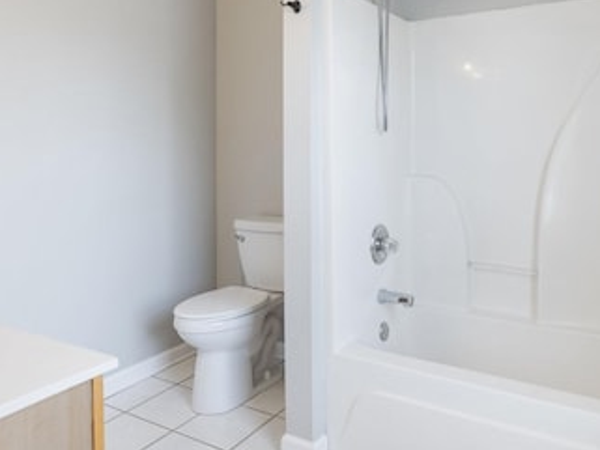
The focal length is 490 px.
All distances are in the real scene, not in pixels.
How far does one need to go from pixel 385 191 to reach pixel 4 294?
1623mm

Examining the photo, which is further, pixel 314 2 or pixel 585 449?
pixel 314 2

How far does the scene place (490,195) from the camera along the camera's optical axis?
2177mm

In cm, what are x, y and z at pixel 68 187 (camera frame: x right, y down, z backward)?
(-102, -18, -223)

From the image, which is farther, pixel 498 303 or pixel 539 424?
pixel 498 303

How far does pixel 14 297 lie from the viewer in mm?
2098

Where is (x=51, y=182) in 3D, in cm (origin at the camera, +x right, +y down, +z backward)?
(-106, -20, -216)

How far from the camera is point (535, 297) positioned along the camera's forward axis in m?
2.11

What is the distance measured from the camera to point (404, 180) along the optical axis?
7.72ft

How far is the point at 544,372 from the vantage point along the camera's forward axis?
2.04m

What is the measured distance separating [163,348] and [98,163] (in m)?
1.06

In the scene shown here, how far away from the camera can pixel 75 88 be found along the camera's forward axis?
219 cm

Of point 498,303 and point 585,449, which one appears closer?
point 585,449

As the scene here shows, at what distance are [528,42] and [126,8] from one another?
1886 millimetres

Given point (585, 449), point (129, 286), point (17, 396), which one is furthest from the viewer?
point (129, 286)

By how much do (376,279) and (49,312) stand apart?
1416mm

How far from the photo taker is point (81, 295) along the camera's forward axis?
2344mm

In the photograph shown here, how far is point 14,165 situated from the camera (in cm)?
203

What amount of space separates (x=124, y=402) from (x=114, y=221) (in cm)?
84

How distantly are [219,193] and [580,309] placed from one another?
6.41 feet

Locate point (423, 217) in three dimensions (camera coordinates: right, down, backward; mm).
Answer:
(605, -48, -2355)

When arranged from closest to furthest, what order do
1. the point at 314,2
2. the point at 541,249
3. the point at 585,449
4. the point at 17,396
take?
the point at 17,396 → the point at 585,449 → the point at 314,2 → the point at 541,249

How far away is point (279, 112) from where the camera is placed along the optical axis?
266 centimetres
